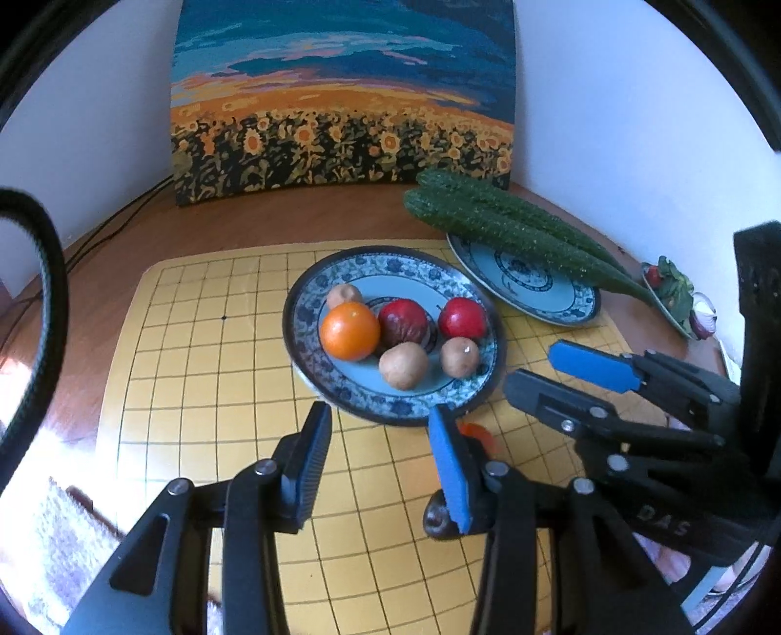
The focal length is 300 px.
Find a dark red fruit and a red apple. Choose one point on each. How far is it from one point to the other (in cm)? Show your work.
Dark red fruit: at (403, 323), depth ≈ 16.6 cm
Red apple: at (462, 318), depth ≈ 17.5 cm
Offset across the image ≈ 3.7 cm
Depth offset = 17.5 - 16.6 = 0.9 cm
Straight-line distance = √(offset across the image² + depth offset²) = √(3.7² + 0.9²) = 3.8 cm
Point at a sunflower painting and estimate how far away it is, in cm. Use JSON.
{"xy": [341, 98], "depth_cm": 27.4}
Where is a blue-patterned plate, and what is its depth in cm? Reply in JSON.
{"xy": [415, 266], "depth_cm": 23.2}
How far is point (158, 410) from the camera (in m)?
0.138
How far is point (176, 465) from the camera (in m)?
0.122
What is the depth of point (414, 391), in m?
0.169
